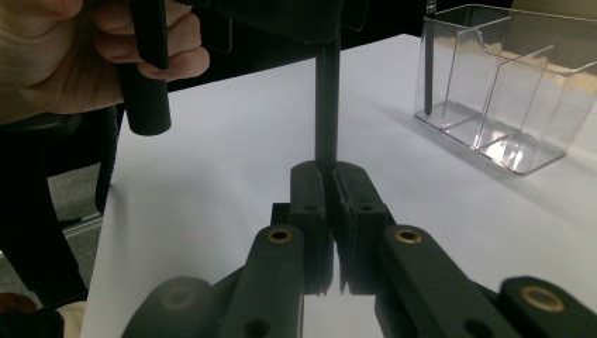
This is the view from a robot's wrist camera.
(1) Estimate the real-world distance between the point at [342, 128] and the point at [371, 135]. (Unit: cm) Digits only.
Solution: 3.2
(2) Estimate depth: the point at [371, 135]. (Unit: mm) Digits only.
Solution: 313
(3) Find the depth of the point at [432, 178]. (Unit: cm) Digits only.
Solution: 25.3
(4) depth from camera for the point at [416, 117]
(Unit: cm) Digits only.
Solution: 33.0
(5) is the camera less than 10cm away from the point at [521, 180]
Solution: no
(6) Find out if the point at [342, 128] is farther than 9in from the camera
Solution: yes
